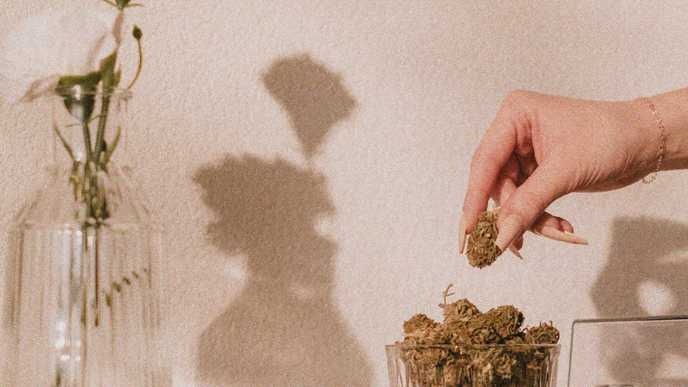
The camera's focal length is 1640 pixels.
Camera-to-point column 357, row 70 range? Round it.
Approximately 118 cm
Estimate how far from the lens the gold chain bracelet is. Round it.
Approximately 110 cm
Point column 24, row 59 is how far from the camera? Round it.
Approximately 90 cm
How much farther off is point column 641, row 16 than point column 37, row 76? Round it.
Approximately 41 cm
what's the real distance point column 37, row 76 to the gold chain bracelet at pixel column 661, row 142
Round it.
Approximately 41 cm
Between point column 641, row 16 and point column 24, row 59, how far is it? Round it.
Approximately 56 cm
